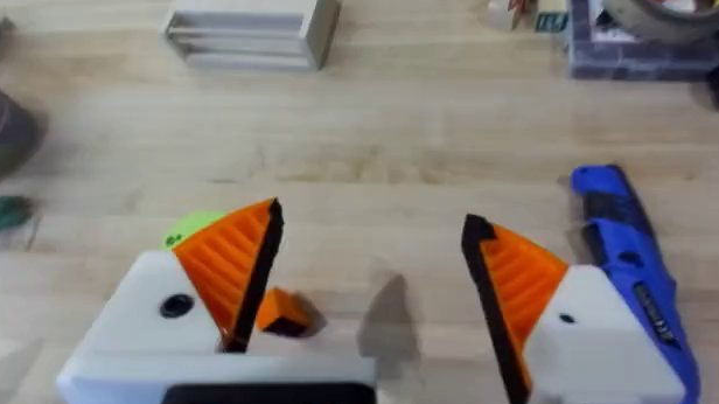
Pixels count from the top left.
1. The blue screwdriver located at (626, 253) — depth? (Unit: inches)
13.1 inches
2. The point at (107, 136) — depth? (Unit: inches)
20.4 inches
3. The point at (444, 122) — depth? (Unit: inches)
17.6 inches
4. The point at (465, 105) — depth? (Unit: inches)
17.7 inches
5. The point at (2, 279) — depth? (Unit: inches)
18.3 inches
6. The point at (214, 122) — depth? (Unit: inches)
19.6 inches
